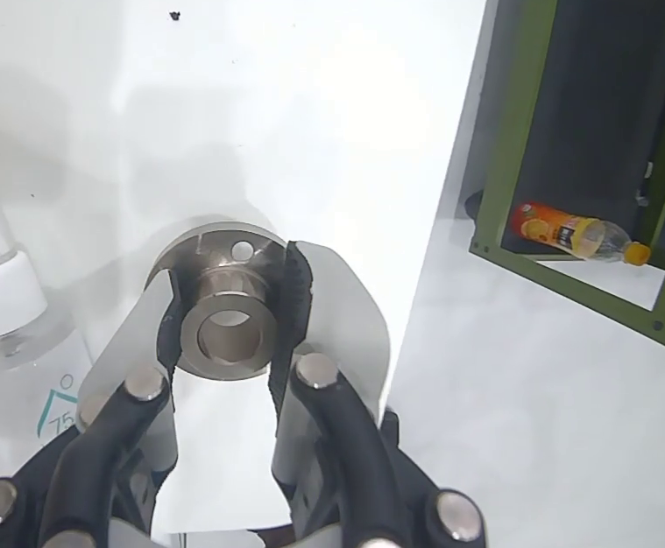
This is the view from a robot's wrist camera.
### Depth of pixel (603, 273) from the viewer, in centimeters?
111 centimeters.

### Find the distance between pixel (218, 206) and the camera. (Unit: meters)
0.14 meters.

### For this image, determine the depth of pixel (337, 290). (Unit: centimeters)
11 centimeters.

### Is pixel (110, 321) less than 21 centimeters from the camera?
Yes.

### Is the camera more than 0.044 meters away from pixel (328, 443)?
Yes.

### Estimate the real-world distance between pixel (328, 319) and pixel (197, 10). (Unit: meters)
0.10 meters.

